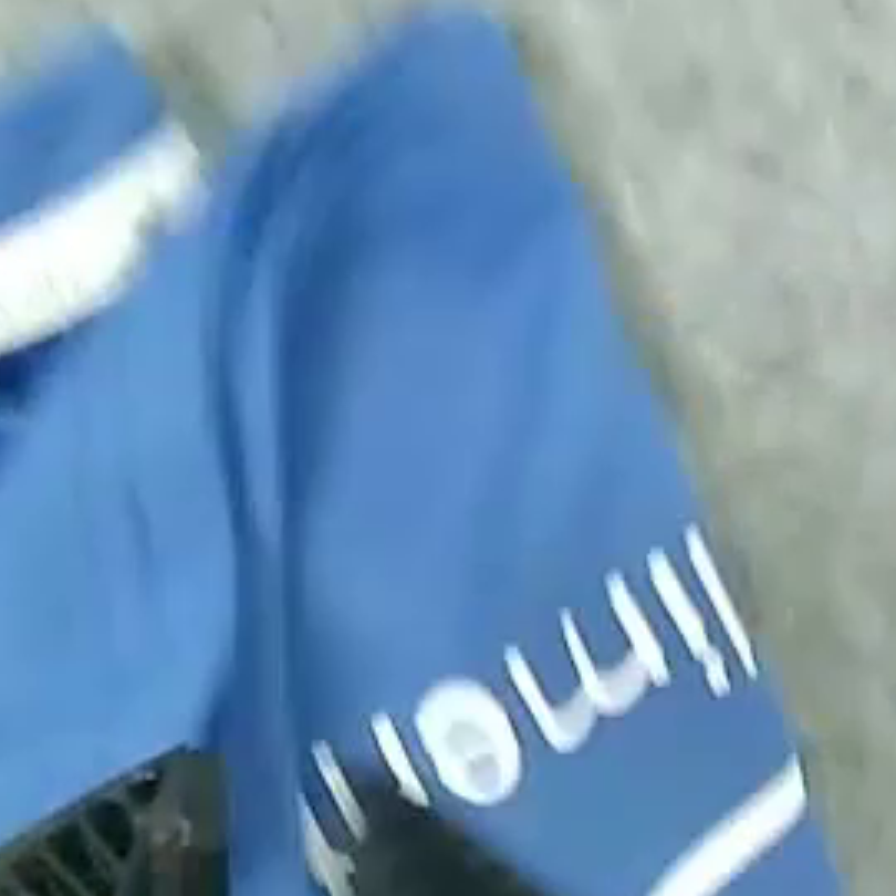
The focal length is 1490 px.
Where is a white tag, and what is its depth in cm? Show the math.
Pixel: (34, 273)
Opposite edges: (24, 215), (67, 327)
Size in pixels = √((67 − 24)² + (327 − 215)²) = 120 px
Physical size ≈ 1.4 cm
Distance from the camera = focal length × physical size / size in pixels = 1490 × 1.4 / 120 = 17.4 cm
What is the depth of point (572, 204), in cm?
18.5
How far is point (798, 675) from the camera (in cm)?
21.1
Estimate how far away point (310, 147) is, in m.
0.177
